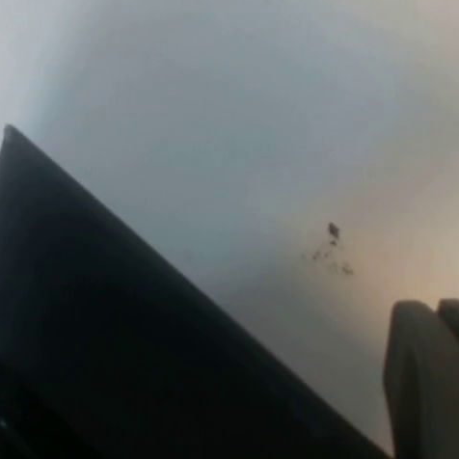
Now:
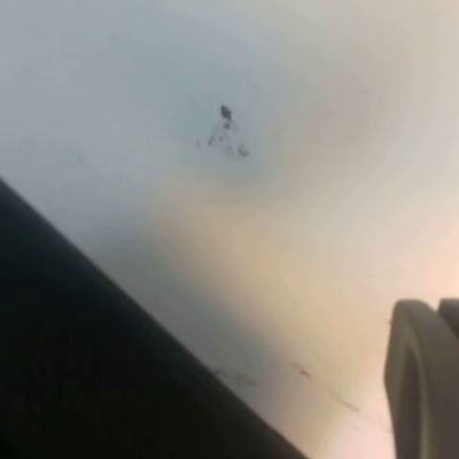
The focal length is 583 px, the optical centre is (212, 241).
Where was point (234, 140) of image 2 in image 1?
[340, 257]
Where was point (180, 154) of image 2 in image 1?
[285, 265]
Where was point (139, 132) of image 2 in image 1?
[247, 240]
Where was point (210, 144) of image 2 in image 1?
[316, 259]
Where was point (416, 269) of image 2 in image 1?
out of view
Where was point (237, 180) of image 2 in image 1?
[339, 297]
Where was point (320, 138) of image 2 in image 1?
[429, 266]
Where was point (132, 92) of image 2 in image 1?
[245, 202]
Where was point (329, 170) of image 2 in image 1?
[436, 299]
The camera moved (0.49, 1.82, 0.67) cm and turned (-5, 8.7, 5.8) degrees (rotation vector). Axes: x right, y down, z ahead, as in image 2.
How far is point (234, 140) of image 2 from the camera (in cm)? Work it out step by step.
Same point in image 1: (340, 257)
Lens distortion: small
Corrected for the turn = (340, 257) rotated by (5, -8.7, -5.8) degrees = (248, 198)
Disparity in y = 198 - 140 = 58 px
Pixels from centre = 198 - 241 = -43 px
Depth = (focal length · move down - pixels from centre · move ahead) / disparity = (583 · 1.82 - (-43) · 0.67) / 58 = (1061.06 - (-28.81)) / 58 = 1089.87 / 58 = 18.8 cm
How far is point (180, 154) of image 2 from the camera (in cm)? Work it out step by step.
Same point in image 1: (285, 265)
Lens distortion: small
Corrected for the turn = (285, 265) rotated by (5, -8.7, -5.8) degrees = (196, 211)
Disparity in y = 211 - 154 = 57 px
Pixels from centre = 211 - 241 = -30 px
Depth = (focal length · move down - pixels from centre · move ahead) / disparity = (583 · 1.82 - (-30) · 0.67) / 57 = (1061.06 - (-20.1)) / 57 = 1081.16 / 57 = 19.0 cm
